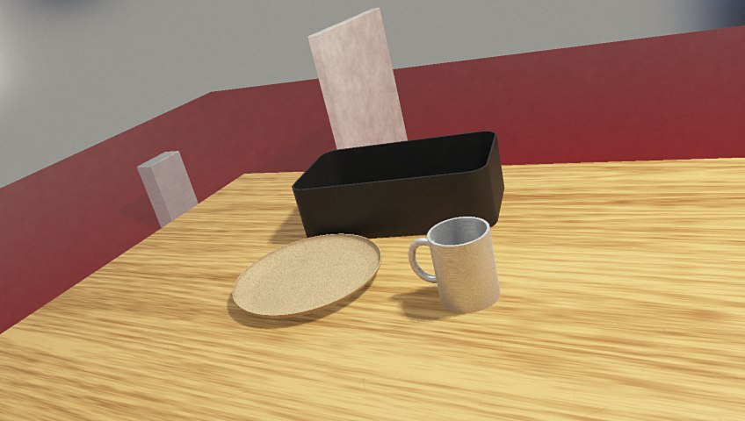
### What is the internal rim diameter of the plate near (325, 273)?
22.1 centimetres

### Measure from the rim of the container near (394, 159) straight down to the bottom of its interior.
9.4 centimetres

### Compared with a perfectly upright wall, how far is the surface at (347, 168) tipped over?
0 degrees

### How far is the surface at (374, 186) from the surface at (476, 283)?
27.8 centimetres

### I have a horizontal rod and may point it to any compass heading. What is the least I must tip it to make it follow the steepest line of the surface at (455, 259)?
90 degrees

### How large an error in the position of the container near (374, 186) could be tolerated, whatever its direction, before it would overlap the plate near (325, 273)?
1.1 centimetres

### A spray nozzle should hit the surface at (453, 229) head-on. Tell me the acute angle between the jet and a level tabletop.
0 degrees

